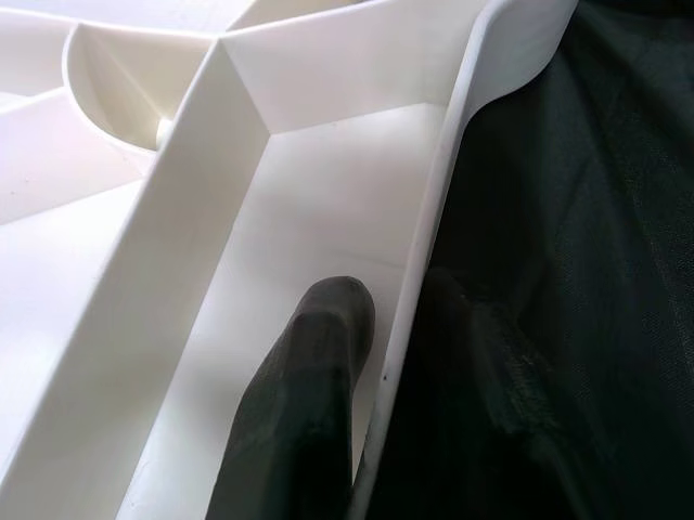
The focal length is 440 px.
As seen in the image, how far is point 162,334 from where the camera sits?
113 mm

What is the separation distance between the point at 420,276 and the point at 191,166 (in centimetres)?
7.6

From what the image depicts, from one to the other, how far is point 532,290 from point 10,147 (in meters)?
0.149

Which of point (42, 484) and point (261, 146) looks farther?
point (261, 146)

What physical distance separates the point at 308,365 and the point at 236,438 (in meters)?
0.015

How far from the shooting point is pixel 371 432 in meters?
0.065

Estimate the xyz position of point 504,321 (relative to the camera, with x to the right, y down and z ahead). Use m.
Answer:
(0.025, 0.010, 0.070)

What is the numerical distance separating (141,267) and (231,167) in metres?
0.046

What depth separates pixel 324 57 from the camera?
0.125 meters

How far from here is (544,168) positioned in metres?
0.126

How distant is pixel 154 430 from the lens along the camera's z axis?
0.114 m

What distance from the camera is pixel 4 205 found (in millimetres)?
146

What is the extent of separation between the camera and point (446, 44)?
0.113m

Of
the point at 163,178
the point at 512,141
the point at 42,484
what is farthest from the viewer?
the point at 512,141

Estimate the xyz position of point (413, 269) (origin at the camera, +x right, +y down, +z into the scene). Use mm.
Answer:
(10, 2, 71)

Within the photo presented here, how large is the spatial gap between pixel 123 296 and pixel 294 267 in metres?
0.045

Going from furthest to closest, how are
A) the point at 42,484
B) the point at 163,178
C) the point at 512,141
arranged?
the point at 512,141 > the point at 163,178 > the point at 42,484

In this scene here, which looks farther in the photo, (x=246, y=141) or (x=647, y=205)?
(x=246, y=141)

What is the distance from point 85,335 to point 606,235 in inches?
4.99

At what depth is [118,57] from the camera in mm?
124

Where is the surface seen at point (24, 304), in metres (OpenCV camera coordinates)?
(-0.108, 0.016, 0.144)

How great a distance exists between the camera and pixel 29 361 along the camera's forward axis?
132mm
